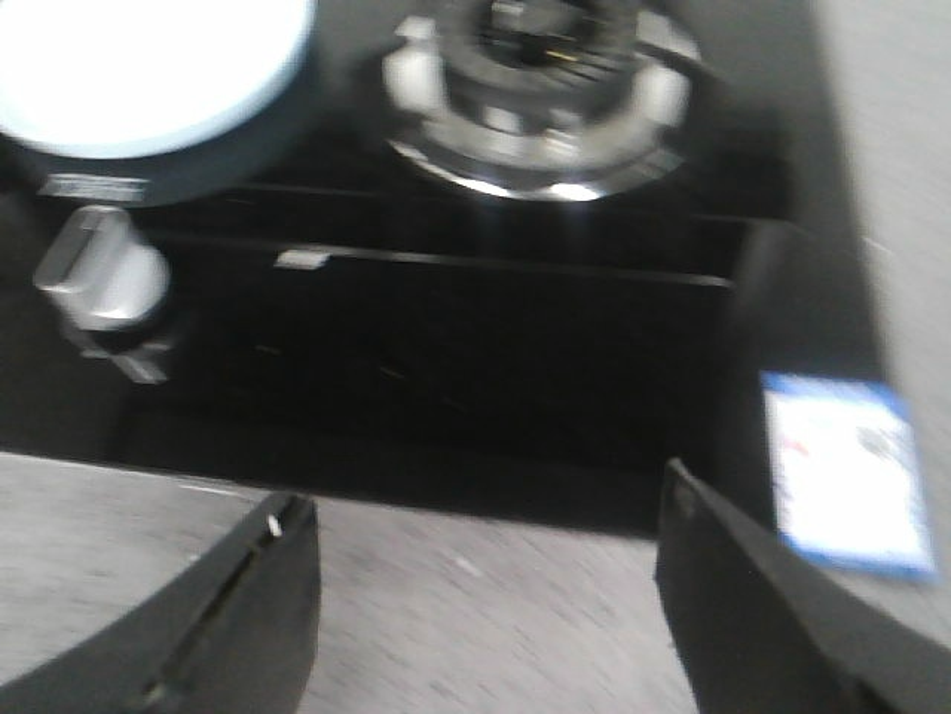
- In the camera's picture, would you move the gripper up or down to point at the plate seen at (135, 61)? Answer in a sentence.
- To point right at the plate seen at (135, 61), the image-frame shift for the gripper is up.
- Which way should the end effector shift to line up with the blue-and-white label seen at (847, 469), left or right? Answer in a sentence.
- To center on the blue-and-white label seen at (847, 469), the arm must translate right.
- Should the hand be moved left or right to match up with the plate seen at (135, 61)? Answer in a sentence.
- Relative to the end effector, the plate seen at (135, 61) falls on the left.
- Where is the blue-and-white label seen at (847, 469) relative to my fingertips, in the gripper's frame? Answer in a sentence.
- The fingertips will meet the blue-and-white label seen at (847, 469) after a gripper-frame move of 132 mm to the right, 66 mm down and 136 mm forward.
